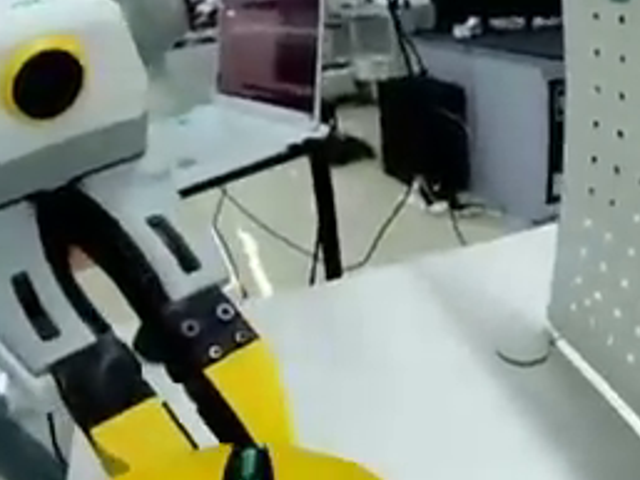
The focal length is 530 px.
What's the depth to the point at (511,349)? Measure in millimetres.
It's roughly 445 millimetres from the lens.
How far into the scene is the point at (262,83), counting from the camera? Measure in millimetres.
Roughly 792 millimetres.
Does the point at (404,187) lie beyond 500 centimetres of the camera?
No.
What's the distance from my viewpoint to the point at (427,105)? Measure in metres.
I'd estimate 2.466 metres.
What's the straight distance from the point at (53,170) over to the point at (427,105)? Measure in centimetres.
It comes to 247.5 centimetres.
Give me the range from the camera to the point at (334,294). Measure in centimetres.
I'd say 55.7 centimetres.
